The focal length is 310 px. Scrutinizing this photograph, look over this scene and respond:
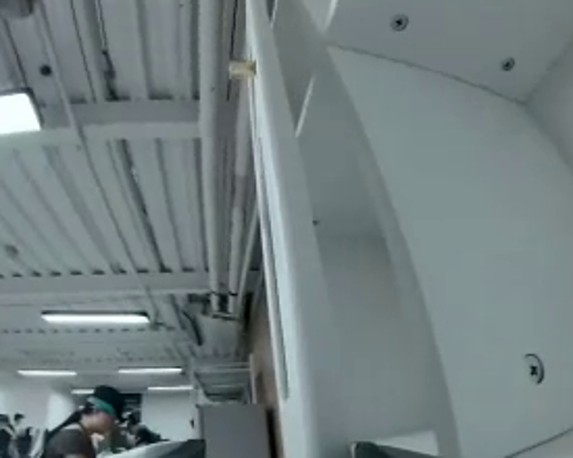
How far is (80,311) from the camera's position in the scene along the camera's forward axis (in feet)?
9.773

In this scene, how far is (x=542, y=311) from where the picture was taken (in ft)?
0.458

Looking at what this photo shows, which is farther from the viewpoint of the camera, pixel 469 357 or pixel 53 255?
pixel 53 255

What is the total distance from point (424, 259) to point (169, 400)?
4632 millimetres

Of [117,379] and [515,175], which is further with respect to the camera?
[117,379]

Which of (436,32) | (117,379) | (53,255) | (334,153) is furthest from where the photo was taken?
(117,379)

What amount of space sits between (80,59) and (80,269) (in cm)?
229.0

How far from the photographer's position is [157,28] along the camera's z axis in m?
1.349

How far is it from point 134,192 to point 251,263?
1.041m

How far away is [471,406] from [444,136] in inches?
6.79

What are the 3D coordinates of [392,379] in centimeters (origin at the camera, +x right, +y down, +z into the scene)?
(14.3, 19.5, 37.5)

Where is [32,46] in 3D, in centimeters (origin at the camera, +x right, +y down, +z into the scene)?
(-118.3, -93.3, 122.0)

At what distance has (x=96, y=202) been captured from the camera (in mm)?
2227

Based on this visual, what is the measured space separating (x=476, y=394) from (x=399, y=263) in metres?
0.067

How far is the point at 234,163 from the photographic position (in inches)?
65.47

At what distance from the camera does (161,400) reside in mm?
3751

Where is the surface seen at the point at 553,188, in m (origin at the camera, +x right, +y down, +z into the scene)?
(0.210, -0.041, 0.213)

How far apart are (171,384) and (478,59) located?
15.383 ft

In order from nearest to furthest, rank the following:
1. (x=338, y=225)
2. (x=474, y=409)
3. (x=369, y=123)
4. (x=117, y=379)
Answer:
(x=474, y=409) < (x=369, y=123) < (x=338, y=225) < (x=117, y=379)

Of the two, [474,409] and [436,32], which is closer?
[474,409]

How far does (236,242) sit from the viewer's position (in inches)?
84.70

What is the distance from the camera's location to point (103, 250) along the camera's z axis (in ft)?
8.938

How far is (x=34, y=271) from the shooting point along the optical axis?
2802 mm
